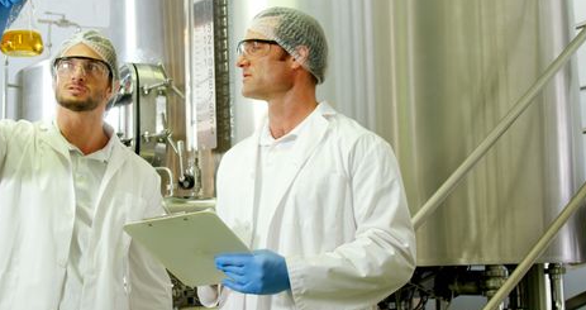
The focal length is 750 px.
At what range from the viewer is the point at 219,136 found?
261 cm

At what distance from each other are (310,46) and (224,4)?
106 cm

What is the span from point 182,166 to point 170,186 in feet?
0.32

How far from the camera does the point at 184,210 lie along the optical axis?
246 cm

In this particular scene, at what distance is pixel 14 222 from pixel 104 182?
0.22 meters

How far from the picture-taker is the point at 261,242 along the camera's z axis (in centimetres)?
153

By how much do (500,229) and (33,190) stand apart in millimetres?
1516

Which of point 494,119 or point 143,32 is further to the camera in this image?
point 143,32

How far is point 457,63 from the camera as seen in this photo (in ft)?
8.13

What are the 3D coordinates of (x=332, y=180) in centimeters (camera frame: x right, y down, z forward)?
(8, 5, 150)

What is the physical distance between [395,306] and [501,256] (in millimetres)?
477

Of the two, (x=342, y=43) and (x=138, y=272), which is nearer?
(x=138, y=272)

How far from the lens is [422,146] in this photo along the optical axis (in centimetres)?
242

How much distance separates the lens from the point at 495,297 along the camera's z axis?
6.35 ft

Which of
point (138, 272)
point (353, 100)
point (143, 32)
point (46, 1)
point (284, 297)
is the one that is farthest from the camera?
point (46, 1)

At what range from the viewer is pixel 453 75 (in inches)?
97.2

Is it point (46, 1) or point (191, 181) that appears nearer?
point (191, 181)

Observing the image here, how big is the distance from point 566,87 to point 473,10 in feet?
1.73

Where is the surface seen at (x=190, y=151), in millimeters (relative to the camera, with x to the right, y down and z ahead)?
(-374, -14, 2731)

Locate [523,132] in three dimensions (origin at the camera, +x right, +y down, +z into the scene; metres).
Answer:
(0.78, -0.08, 2.59)

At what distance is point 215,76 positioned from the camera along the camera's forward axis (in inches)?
103

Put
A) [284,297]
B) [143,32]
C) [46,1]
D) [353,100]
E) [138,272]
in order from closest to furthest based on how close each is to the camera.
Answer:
[284,297] < [138,272] < [353,100] < [143,32] < [46,1]

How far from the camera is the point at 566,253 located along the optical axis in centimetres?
269
